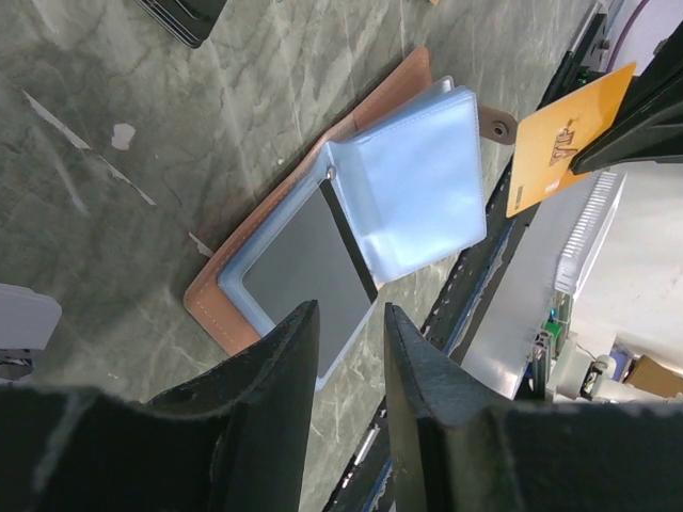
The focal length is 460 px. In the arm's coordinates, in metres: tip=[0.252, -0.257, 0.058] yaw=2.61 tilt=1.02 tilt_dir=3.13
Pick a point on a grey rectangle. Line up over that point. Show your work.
Grey rectangle: at (308, 261)
Going straight down, the gripper lands at: (269, 279)
Error right in the picture ≈ 0.021 m
Error up in the picture ≈ -0.002 m
Picture right, in the arm's axes = (cos(yaw), sin(yaw)) = (cos(2.61), sin(2.61)) = (-0.862, 0.507)
Picture up, in the arm's axes = (-sin(yaw), cos(yaw)) = (-0.507, -0.862)
Move = error right × picture right + error up × picture up = 0.021 × (-0.862, 0.507) + (-0.002) × (-0.507, -0.862) = (-0.017, 0.012) m
Target = tip + move = (0.252, -0.257) + (-0.017, 0.012) = (0.235, -0.245) m
Length of the move = √((-0.017)² + 0.012²) = 0.021 m
Already lined up (within 0.02 m)? 0.021 ≥ 0.02, so no
